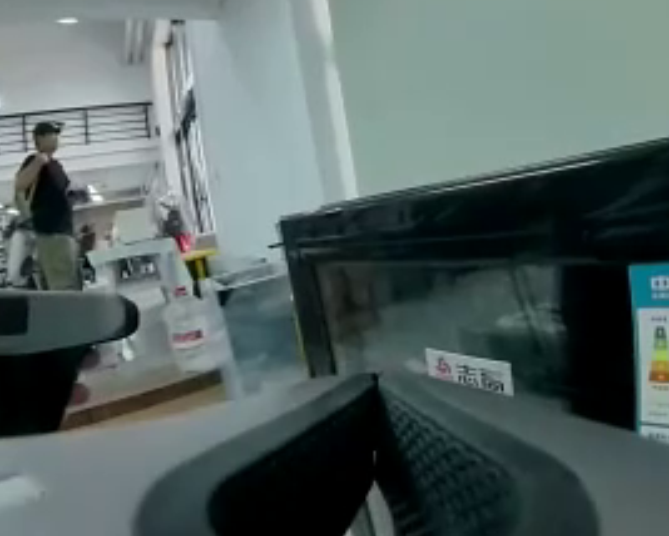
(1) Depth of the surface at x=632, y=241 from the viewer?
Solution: I'd say 134mm.
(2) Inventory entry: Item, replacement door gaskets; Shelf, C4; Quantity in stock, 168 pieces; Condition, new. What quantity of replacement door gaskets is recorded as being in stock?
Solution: The recorded quantity in stock is 168 pieces.
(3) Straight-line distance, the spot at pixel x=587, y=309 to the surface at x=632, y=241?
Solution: Around 40mm, point to point.
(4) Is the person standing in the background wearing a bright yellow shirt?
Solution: No, the person is wearing a dark shirt.
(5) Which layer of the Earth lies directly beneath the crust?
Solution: The mantle.
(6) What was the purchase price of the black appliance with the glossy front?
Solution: The photo cannot tell its price.
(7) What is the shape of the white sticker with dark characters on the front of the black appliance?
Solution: The sticker is rectangular.
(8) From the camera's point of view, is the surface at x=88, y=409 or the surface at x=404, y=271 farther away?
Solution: Probably the surface at x=88, y=409.
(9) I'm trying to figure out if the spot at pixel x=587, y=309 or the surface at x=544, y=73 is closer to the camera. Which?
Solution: The spot at pixel x=587, y=309 is closer to the camera.
